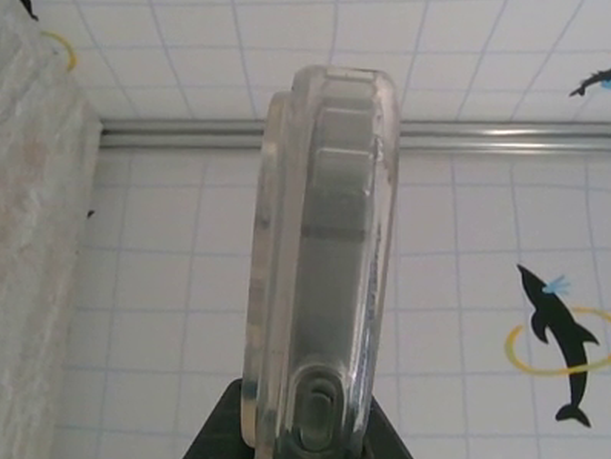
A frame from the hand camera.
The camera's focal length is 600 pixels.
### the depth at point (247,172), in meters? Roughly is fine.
I'd say 0.78 meters.

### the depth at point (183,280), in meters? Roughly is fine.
I'd say 0.74 meters.

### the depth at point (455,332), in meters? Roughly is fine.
I'd say 0.72 meters.

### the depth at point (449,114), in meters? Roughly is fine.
I'd say 0.75 meters.

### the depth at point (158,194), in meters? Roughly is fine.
I'd say 0.77 meters.

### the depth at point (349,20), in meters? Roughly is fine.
I'd say 0.58 meters.

